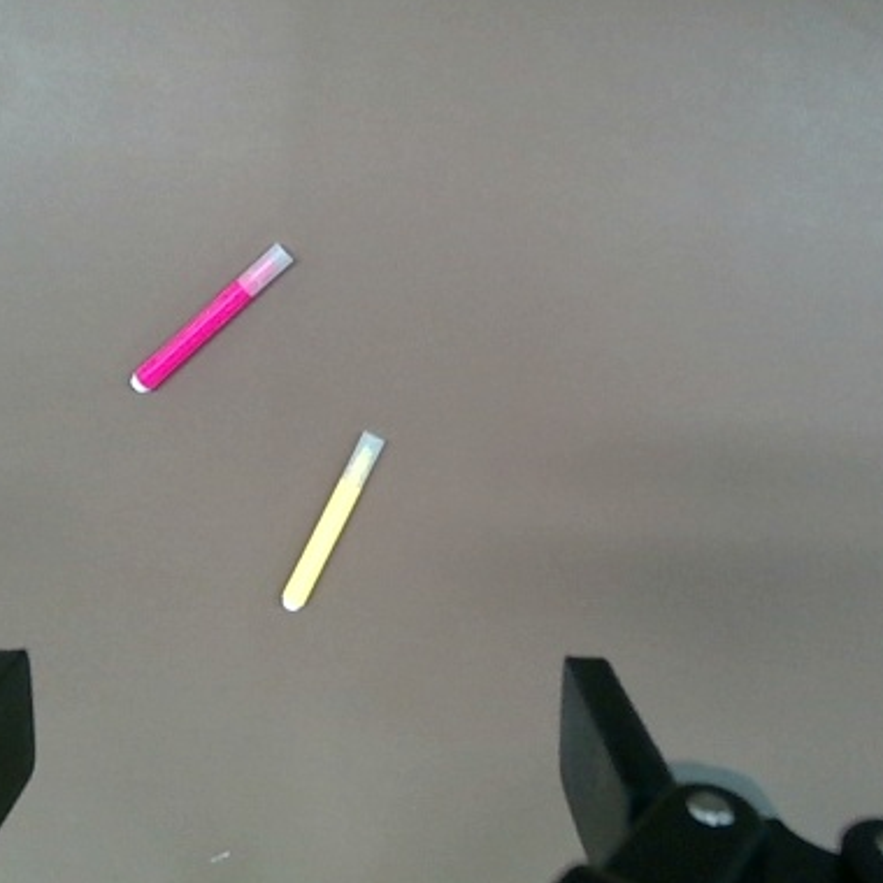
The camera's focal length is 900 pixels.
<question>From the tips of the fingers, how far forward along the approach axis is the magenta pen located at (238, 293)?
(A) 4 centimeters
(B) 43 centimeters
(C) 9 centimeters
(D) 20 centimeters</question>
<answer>(B) 43 centimeters</answer>
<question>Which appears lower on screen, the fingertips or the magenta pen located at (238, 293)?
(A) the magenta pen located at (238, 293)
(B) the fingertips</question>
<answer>(B) the fingertips</answer>
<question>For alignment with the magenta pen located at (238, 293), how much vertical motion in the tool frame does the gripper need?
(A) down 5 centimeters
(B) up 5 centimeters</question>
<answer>(B) up 5 centimeters</answer>
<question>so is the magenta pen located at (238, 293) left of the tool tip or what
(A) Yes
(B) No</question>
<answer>(A) Yes</answer>
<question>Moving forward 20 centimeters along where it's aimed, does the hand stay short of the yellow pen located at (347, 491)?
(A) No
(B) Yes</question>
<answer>(B) Yes</answer>
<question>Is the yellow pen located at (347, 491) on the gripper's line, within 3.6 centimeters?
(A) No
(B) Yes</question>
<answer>(A) No</answer>
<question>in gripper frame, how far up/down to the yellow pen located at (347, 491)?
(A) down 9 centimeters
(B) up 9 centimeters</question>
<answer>(A) down 9 centimeters</answer>
